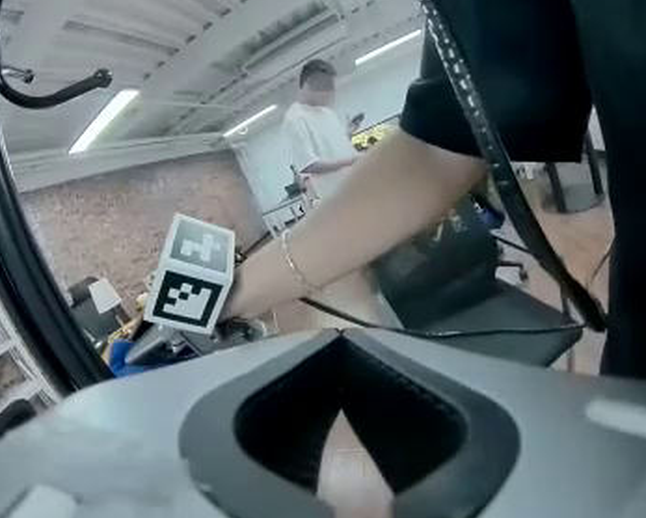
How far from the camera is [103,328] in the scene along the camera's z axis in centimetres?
220.6

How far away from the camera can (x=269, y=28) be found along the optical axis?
2.652 metres

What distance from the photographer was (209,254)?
0.832 ft

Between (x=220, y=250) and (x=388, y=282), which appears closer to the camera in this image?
(x=220, y=250)

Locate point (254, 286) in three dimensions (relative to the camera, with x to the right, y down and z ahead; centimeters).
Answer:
(-6.6, 2.7, 27.6)

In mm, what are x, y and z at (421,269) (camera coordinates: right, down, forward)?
(377, 48, 1065)

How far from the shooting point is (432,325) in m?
1.081

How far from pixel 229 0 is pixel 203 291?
3029 millimetres

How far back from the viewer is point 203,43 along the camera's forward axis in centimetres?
226.2

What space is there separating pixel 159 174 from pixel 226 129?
1423 mm

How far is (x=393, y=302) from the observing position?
42.60 inches

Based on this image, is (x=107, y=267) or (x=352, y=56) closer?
(x=107, y=267)

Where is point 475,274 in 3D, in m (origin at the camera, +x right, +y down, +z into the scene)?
(0.589, 0.082, 1.035)

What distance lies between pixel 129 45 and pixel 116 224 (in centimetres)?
245.0

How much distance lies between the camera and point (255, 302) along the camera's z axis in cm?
28.2

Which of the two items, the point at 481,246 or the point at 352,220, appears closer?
the point at 352,220

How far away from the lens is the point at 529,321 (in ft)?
2.759

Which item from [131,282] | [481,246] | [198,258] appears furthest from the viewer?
[131,282]

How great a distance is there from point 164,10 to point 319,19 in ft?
6.001

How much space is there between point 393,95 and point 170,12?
3.871 m

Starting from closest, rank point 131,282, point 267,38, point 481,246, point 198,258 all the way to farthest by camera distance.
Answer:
point 198,258, point 481,246, point 267,38, point 131,282

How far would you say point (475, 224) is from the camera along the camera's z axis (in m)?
0.987

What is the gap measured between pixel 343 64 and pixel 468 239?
4531mm
